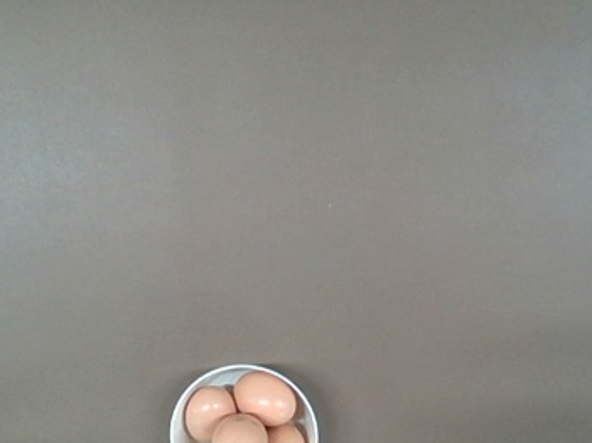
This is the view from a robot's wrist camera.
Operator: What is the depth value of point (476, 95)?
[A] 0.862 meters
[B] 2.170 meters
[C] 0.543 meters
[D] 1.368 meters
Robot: C
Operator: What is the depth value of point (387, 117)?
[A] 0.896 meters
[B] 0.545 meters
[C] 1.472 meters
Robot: B
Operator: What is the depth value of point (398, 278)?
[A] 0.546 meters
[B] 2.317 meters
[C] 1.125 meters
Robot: A
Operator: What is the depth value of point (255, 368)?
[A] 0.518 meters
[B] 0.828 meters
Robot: A
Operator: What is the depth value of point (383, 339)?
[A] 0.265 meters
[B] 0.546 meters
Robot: B
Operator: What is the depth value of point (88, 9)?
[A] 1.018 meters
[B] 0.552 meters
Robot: B
